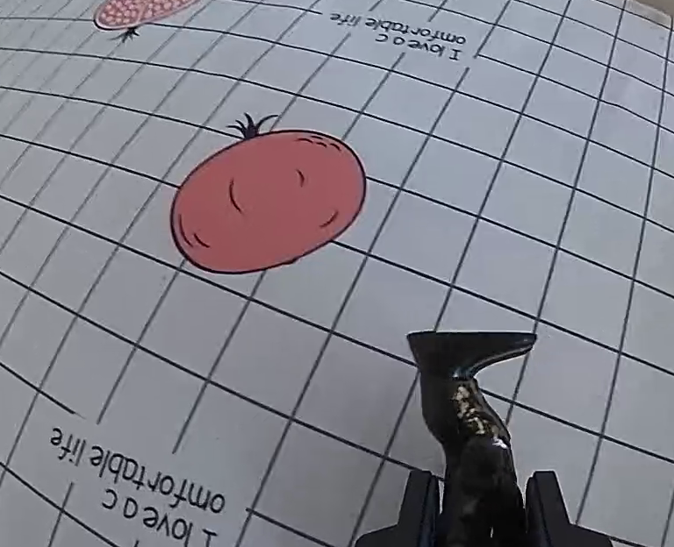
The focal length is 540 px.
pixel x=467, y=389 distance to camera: 4.4 in.
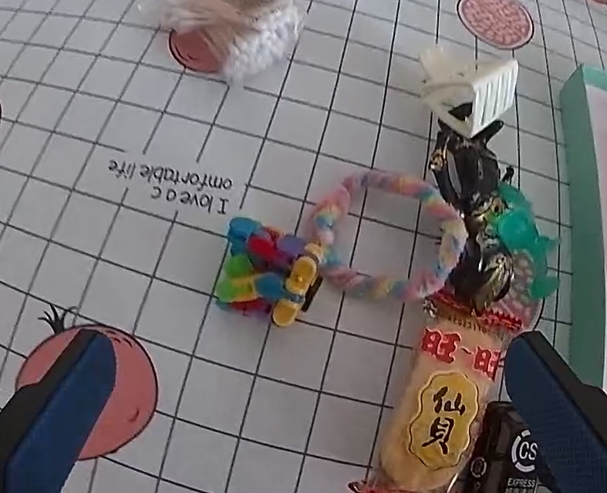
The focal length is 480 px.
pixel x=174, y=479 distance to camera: 7.3 in.
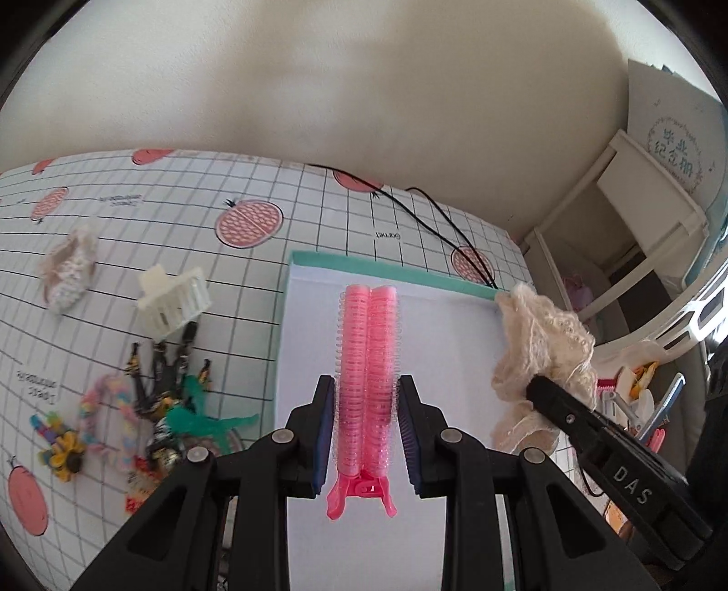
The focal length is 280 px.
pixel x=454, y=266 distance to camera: 12.1 in.
